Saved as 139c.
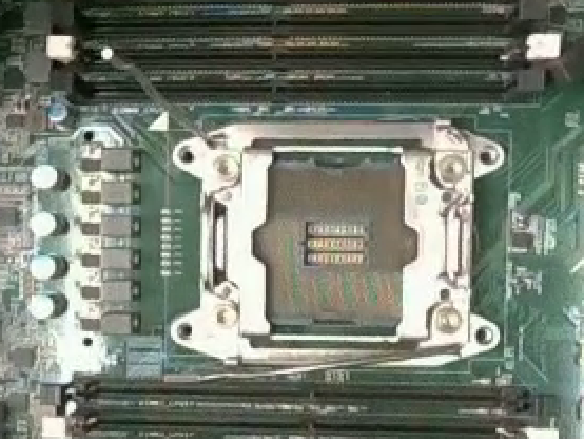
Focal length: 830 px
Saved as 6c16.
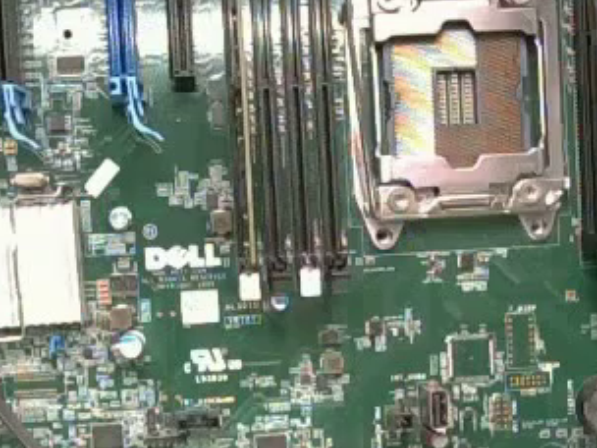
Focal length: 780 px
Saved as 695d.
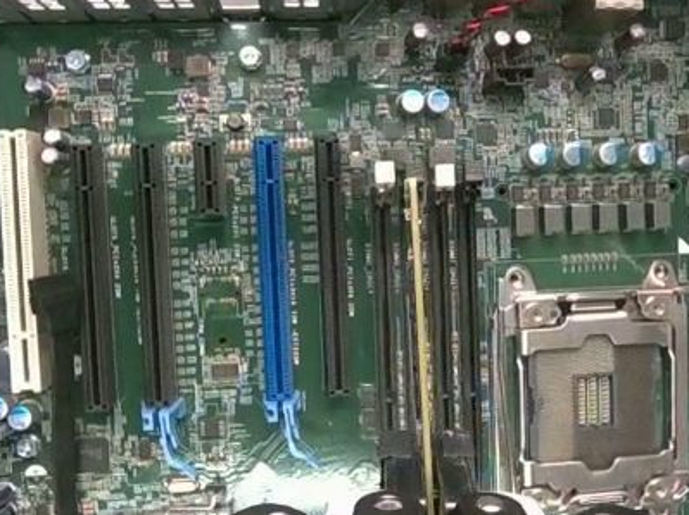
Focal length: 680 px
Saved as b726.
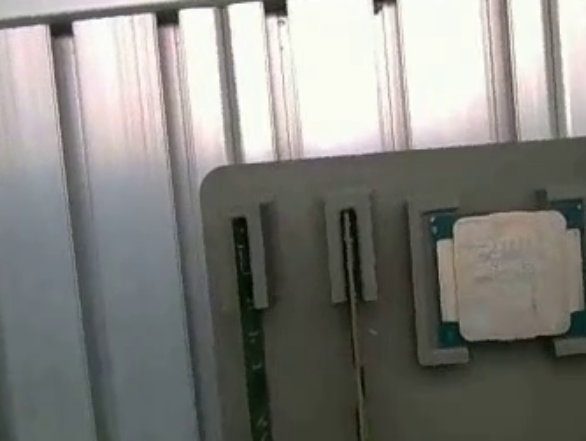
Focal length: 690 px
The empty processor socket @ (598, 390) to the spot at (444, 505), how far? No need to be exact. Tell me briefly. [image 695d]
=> Around 154mm.
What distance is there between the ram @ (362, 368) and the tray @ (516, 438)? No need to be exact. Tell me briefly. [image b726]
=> Close to 62mm.
